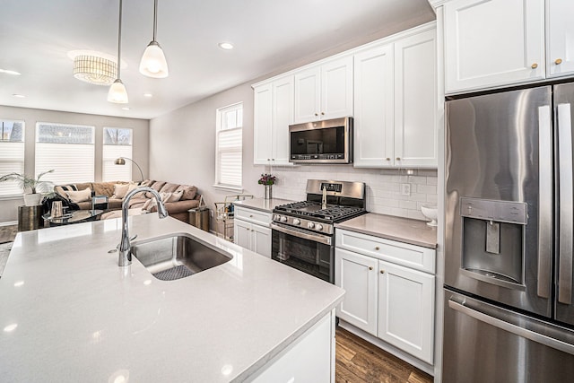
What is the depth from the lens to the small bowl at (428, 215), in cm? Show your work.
Edges: (428, 206), (429, 225)
Real size across the line of sight ~ 15.4 cm
Size in the image = sqrt((429 - 428)**2 + (225 - 206)**2) = 19 px
Focal length ~ 260 px
Distance from the camera = focal length * real size / size in the image = 260 * 15.4 / 19 = 210.7 cm
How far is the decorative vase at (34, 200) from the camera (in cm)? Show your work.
Edges: (23, 198), (42, 198)
Real size across the line of sight ~ 36.5 cm
Size in the image = 42 - 23 = 19 px
Distance from the camera = focal length * real size / size in the image = 260 * 36.5 / 19 = 499.5 cm
